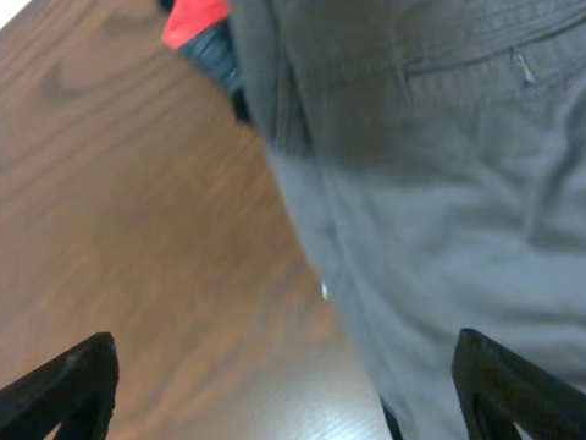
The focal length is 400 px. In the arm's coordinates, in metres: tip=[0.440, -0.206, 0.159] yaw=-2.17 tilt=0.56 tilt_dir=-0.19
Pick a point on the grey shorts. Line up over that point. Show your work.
Grey shorts: pixel (481, 183)
Spot straight below the gripper: (345, 293)
Error right in the picture ≈ 0.082 m
Error up in the picture ≈ 0.067 m
Picture right, in the arm's axes = (cos(yaw), sin(yaw)) = (cos(-2.17), sin(-2.17)) = (-0.564, -0.826)
Picture up, in the arm's axes = (-sin(yaw), cos(yaw)) = (0.826, -0.564)
Move = error right * picture right + error up * picture up = 0.082 * (-0.564, -0.826) + 0.067 * (0.826, -0.564) = (0.009, -0.106) m
New position = tip + move = (0.440, -0.206) + (0.009, -0.106) = (0.449, -0.312) m
Length of the move = sqrt(0.009^2 + (-0.106)^2) = 0.106 m
Already lined up (within 0.02 m)? 0.106 >= 0.02, so no
